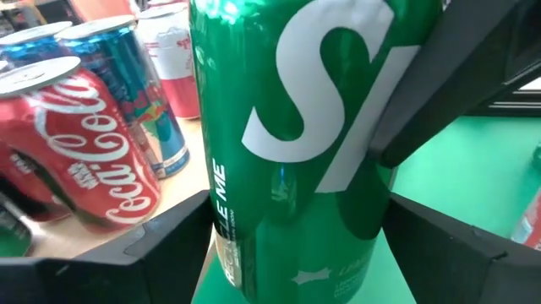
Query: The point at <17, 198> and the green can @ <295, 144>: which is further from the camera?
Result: The point at <17, 198>
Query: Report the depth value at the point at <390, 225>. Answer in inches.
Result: 3.8 inches
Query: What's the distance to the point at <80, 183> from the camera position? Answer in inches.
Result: 7.0 inches
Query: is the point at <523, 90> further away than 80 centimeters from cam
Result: No
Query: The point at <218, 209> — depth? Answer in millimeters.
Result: 89 millimeters
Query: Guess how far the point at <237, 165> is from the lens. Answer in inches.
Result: 2.9 inches
